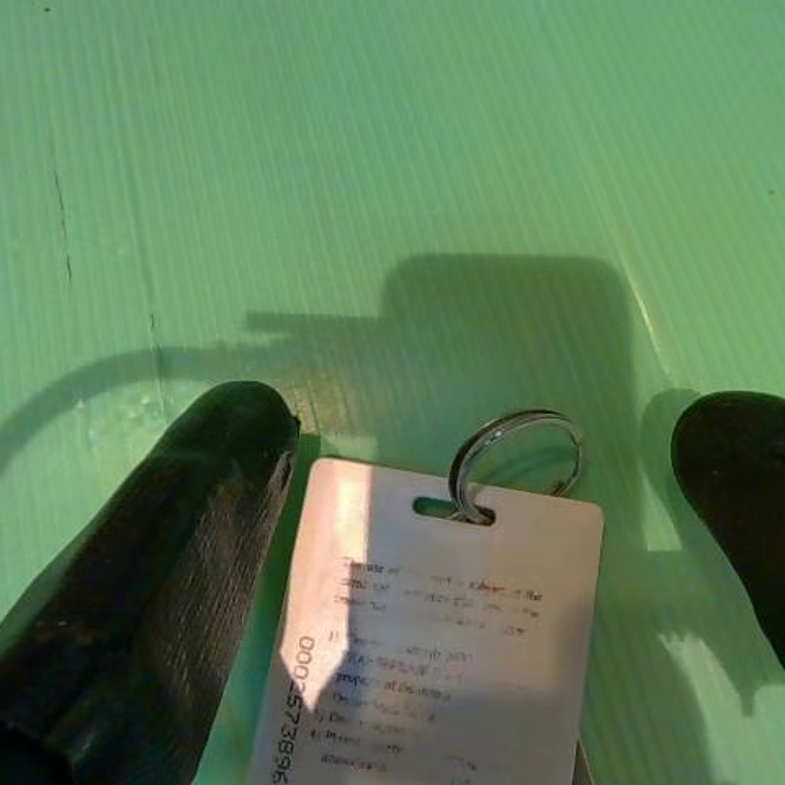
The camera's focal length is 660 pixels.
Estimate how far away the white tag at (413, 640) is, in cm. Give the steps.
Actual span ~ 4.5 cm
Endpoints: (283, 618), (584, 671)
Span in the image = sqrt((584 - 283)**2 + (671 - 618)**2) = 306 px
Depth = focal length * actual span / span in the image = 660 * 4.5 / 306 = 9.7 cm
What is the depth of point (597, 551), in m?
0.10
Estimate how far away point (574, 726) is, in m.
0.09
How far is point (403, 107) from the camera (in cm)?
13.7
